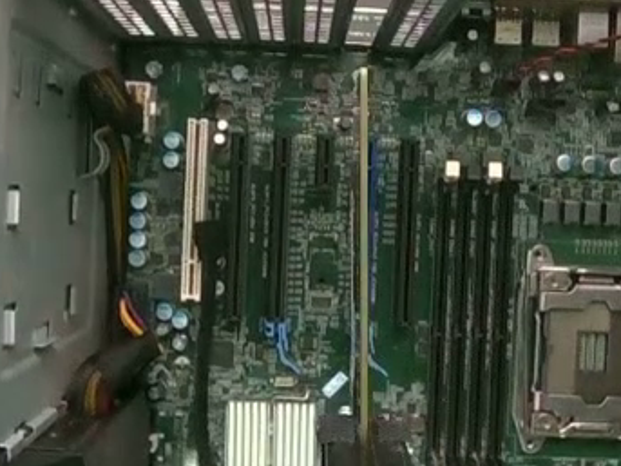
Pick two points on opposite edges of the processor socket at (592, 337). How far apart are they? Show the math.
Actual size ≈ 8.3 cm
Edges: (591, 438), (594, 270)
Apparent size = √((594 - 591)² + (438 - 270)²) = 168 px
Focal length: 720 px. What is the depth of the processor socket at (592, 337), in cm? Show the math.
Depth = focal length × actual size / apparent size = 720 × 8.3 / 168 = 35.6 cm
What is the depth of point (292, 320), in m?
0.350
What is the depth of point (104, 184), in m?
0.331
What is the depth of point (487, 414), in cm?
35.0
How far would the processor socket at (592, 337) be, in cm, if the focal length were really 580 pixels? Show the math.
Depth = focal length × actual size / apparent size = 580 × 8.3 / 168 = 28.7 cm
